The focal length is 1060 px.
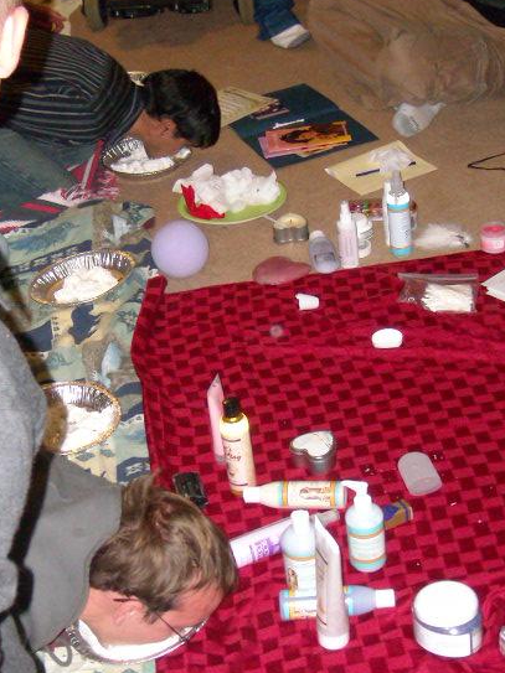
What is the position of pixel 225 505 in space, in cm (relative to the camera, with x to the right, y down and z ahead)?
(-5, 32, 202)

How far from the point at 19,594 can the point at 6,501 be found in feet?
2.17

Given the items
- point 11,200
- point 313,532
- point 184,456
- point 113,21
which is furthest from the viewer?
point 113,21

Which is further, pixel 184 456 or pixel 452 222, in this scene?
pixel 452 222

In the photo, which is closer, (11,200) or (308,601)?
(308,601)

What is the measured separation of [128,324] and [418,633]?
1.09 metres

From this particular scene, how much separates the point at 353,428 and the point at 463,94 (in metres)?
1.50

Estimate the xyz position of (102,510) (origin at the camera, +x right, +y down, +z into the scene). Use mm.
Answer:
(-222, 257, 1539)

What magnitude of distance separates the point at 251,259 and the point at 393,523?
1.02 metres

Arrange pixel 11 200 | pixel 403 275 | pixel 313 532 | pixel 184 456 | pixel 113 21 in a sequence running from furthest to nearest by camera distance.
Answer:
1. pixel 113 21
2. pixel 11 200
3. pixel 403 275
4. pixel 184 456
5. pixel 313 532

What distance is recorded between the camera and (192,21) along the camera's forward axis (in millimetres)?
4326

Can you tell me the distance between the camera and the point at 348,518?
1.82 meters

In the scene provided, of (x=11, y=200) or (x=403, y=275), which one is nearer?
(x=403, y=275)

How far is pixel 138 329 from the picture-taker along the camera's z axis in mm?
2472

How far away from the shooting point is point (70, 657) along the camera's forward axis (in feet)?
5.77

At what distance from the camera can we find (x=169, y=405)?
2269mm

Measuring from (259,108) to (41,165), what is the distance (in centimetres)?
84

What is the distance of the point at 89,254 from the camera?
8.89 feet

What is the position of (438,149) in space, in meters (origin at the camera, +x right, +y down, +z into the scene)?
(0.53, -0.53, 3.12)

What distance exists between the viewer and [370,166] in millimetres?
3071

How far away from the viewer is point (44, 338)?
2.51 metres

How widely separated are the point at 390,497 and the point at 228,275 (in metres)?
0.90

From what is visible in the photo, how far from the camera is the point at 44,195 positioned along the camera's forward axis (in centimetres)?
303
